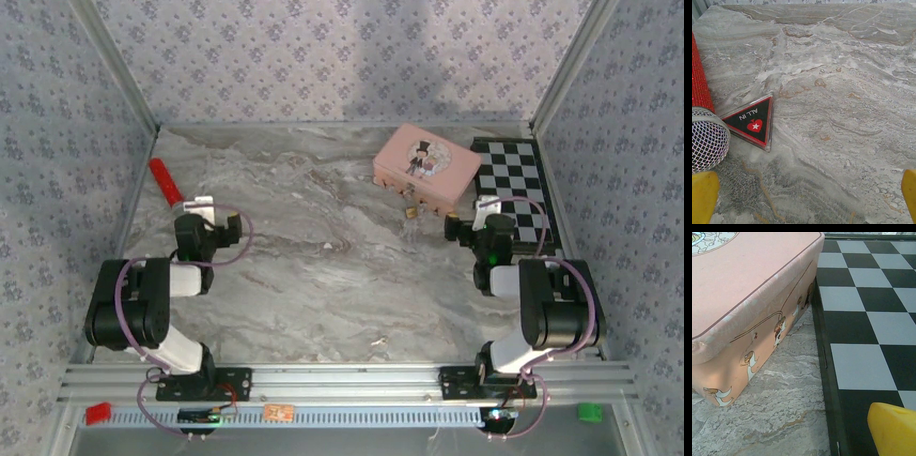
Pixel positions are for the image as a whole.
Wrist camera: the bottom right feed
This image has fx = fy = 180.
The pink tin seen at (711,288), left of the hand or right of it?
left
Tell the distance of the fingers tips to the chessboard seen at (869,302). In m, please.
around 0.147 meters
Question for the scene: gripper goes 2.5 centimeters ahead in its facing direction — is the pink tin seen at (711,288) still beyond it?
yes
